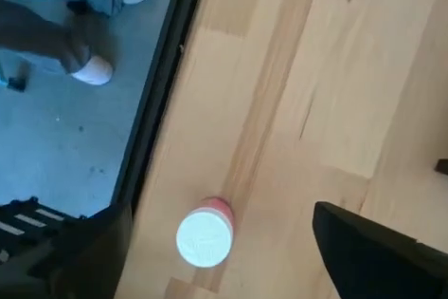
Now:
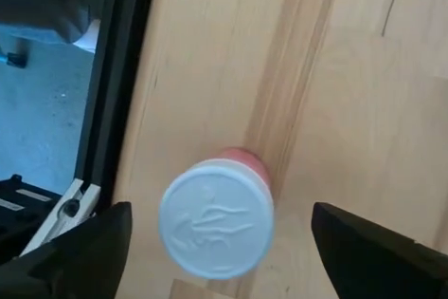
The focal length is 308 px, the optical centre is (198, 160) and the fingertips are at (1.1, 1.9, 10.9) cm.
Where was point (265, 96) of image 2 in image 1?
[236, 162]
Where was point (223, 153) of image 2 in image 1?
[208, 200]
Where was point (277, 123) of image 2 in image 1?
[241, 183]
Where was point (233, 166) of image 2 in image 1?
[215, 213]
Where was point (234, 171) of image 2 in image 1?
[216, 216]
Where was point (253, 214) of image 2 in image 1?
[223, 237]
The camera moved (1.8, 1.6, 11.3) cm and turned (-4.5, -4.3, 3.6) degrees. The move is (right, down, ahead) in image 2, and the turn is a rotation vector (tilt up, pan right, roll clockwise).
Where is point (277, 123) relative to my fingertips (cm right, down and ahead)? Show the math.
Match in image 1: (241, 183)
Lens distortion: small
Without the rotation = (241, 183) rotated by (4.5, 4.3, -3.6) degrees = (265, 155)
Parallax in y = 155 − 123 = 32 px
Pixels from centre = 155 − 160 = -5 px
Depth = (focal length × move down − pixels from centre × move ahead) / parallax = (308 × 1.6 − (-5) × 11.3) / 32 = (492.8 − (-56.5)) / 32 = 549.3 / 32 = 17.2 cm
Right of the camera = (x − centre x) × depth / focal length = (277 − 198) × 17.2 / 308 = 4.4 cm
Down from the camera = (y − centre y) × depth / focal length = (123 − 160) × 17.2 / 308 = -2.1 cm
From the fingertips = (right, down, depth) − fingertips = (4.4, -2.1, 17.2) − (1.1, 1.9, 10.9) = (3.3, -4.0, 6.3) cm
Between the fingers? no
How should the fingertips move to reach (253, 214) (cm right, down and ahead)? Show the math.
Match in image 1: (223, 237)
Lens distortion: small
Without the rotation = (223, 237) rotated by (4.5, 4.3, -3.6) degrees = (250, 210)
Parallax in y = 210 − 214 = -4 px, too small to triangulate
Depth ≈ 9.7 cm
Right of the camera = (x − centre x) × depth / focal length = (253 − 198) × 9.7 / 308 = 1.7 cm
Down from the camera = (y − centre y) × depth / focal length = (214 − 160) × 9.7 / 308 = 1.7 cm
From the fingertips = (right, down, depth) − fingertips = (1.7, 1.7, 9.7) − (1.1, 1.9, 10.9) = (0.6, -0.2, -1.2) cm
Between the fingers? yes
